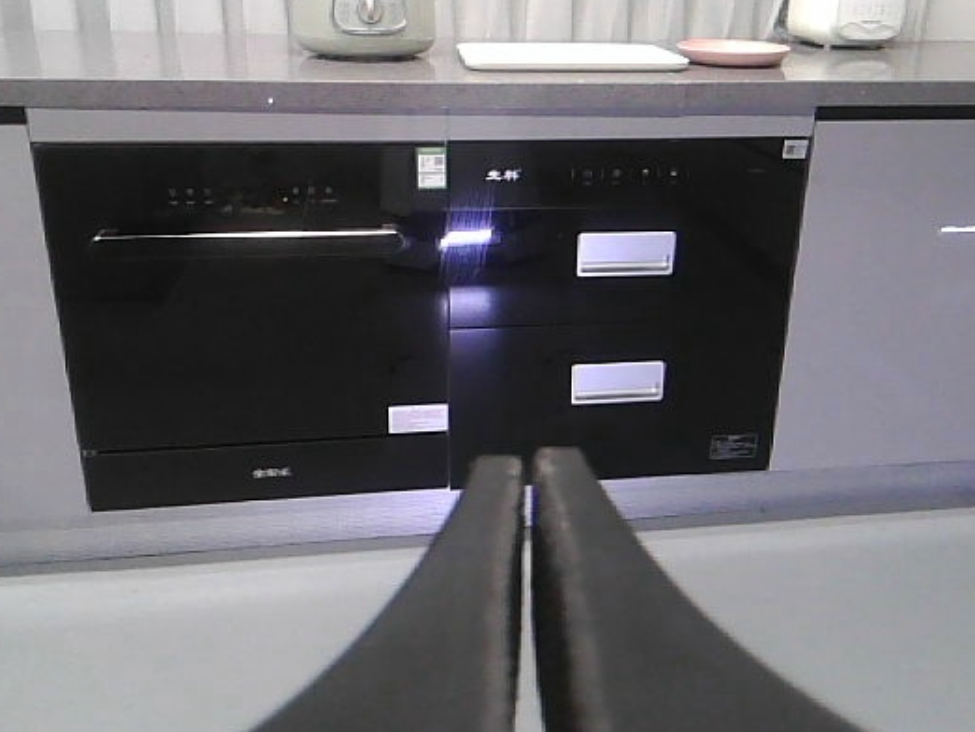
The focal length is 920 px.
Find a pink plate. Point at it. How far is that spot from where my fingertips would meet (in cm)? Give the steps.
Where the fingertips would meet: pixel (521, 513), depth ≈ 12.0 cm
Pink plate: pixel (718, 51), depth ≈ 158.9 cm
Forward = object depth - fingertip depth = 158.9 - 12.0 = 146.9 cm
Right of the fingertips ≈ 34.1 cm
Down from the fingertips ≈ -42.9 cm
Distance = sqrt(forward^2 + right^2 + down^2) = sqrt(146.9^2 + 34.1^2 + (-42.9)^2) = 156.8 cm
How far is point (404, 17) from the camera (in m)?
1.53
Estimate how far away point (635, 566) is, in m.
0.09
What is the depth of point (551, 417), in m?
1.62
